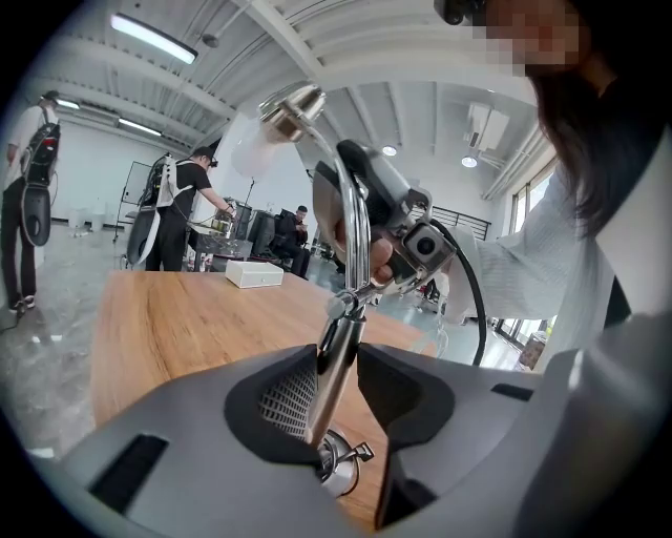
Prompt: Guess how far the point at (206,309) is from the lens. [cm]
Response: 39.6 cm or so.

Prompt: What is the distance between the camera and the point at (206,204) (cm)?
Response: 194.1 cm, roughly.

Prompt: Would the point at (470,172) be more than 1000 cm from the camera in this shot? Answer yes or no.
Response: No.

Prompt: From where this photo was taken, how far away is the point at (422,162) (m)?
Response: Approximately 6.123 m.

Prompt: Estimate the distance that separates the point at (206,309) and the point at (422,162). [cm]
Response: I get 890.3 cm.

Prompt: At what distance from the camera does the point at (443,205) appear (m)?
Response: That's 5.909 m.

